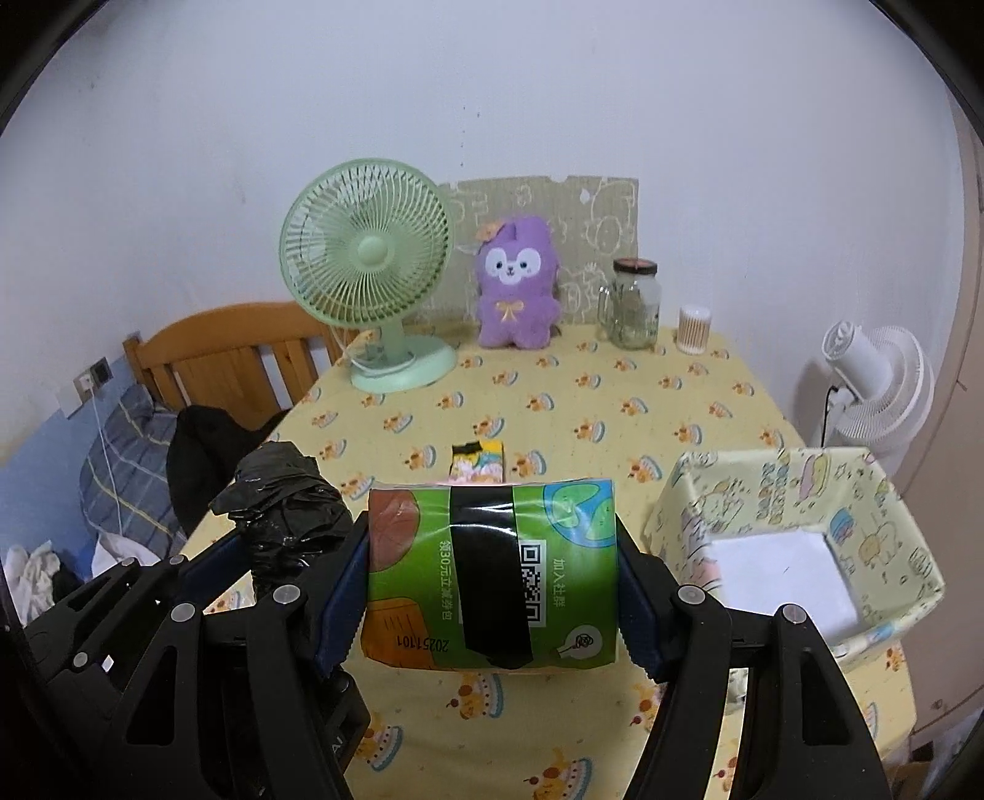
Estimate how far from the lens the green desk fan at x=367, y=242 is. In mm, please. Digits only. 377
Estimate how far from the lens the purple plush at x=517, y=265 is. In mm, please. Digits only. 566
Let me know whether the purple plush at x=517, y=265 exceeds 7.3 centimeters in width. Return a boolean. true
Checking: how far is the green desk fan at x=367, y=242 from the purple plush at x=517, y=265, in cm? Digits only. 26.6
